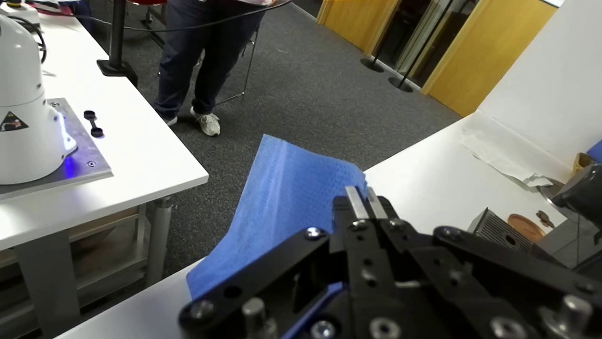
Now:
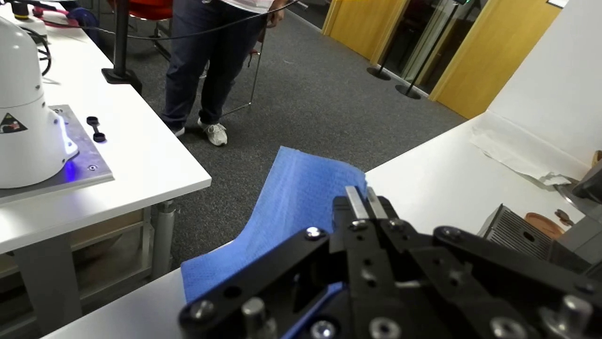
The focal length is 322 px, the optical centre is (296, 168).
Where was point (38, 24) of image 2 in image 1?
[30, 12]
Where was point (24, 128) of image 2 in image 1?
[25, 126]
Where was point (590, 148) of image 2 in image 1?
[573, 150]
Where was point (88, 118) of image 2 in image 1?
[85, 112]
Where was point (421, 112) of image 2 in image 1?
[412, 106]
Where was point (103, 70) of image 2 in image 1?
[98, 62]
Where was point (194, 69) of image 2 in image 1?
[188, 60]
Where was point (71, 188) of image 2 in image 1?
[70, 184]
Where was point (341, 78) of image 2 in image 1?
[335, 69]
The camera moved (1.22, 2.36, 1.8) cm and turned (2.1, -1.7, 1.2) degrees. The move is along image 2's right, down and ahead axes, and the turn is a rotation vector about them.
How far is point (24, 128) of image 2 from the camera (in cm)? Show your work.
Same point in image 1: (25, 126)
Lens distortion: small
Without the rotation = (25, 126) rotated by (-2.1, 1.7, -1.2) degrees = (41, 144)
Disparity in x = 41 − 24 = 17 px
Pixels from centre = 41 − 296 = -255 px
Depth = (focal length × move right − pixels from centre × move ahead) ÷ disparity = (322 × 1.22 − (-255) × 1.8) ÷ 17 = (392.84 − (-459)) ÷ 17 = 851.84 ÷ 17 = 50.1 cm
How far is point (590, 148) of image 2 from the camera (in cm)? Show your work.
Same point in image 1: (573, 150)
Lens distortion: small
Without the rotation = (573, 150) rotated by (-2.1, 1.7, -1.2) degrees = (589, 155)
Disparity in y = 155 − 148 = 7 px, too small to triangulate
Depth ≈ 105.2 cm
